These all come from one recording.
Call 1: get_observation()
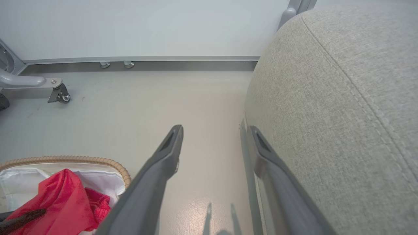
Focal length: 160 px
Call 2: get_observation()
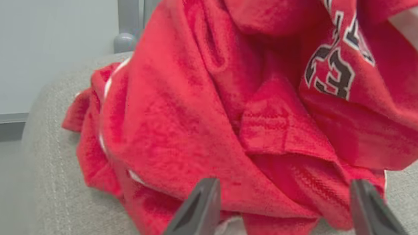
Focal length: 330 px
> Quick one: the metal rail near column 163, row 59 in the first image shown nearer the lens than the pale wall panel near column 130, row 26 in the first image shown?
No.
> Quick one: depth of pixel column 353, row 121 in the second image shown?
0.131 m.
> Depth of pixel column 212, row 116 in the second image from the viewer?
0.145 m.
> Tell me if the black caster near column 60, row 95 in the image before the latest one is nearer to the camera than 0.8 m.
Yes.
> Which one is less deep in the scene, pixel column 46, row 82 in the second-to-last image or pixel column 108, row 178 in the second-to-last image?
Pixel column 108, row 178 in the second-to-last image.
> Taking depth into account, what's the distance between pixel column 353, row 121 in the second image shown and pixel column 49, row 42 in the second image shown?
0.581 m.
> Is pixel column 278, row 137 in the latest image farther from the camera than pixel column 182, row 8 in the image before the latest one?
No.
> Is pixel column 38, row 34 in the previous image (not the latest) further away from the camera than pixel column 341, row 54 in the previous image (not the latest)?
Yes.
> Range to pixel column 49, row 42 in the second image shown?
0.604 m.
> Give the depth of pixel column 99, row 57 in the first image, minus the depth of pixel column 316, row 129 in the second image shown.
0.431 m.
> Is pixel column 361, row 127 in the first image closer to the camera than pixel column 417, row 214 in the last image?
Yes.
